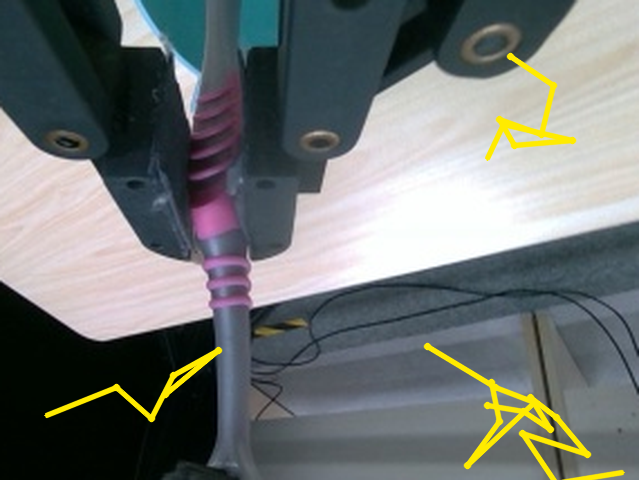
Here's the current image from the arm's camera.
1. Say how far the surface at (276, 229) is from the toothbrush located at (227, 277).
14 millimeters
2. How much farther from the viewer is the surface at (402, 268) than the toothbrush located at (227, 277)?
272 millimeters
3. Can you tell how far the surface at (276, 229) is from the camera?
93 millimeters
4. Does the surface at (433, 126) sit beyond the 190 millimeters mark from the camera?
yes
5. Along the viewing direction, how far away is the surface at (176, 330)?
1471 millimeters
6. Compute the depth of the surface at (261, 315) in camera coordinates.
1568 millimeters
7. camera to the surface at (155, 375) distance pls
1373 millimeters
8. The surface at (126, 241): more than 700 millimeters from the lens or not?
no
